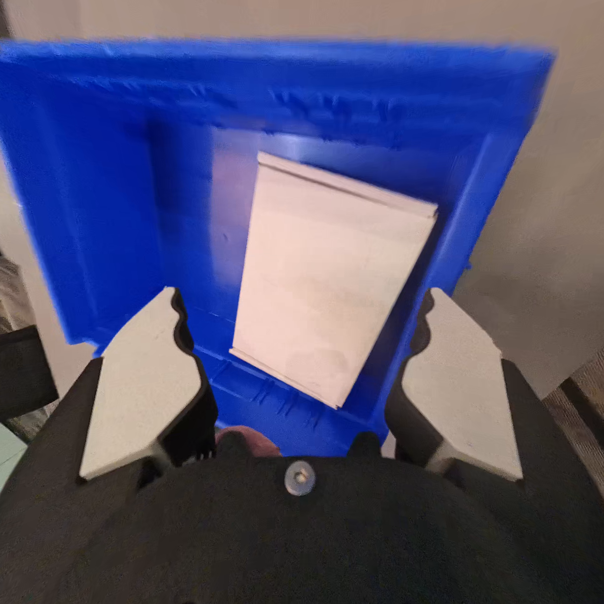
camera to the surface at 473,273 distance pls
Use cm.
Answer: 17.6
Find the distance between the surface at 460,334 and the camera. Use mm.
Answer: 90
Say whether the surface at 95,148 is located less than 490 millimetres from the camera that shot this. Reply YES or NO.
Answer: YES.
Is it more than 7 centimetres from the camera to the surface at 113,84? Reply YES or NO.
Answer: YES.
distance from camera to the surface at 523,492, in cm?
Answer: 5.1
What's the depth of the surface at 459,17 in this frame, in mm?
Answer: 134
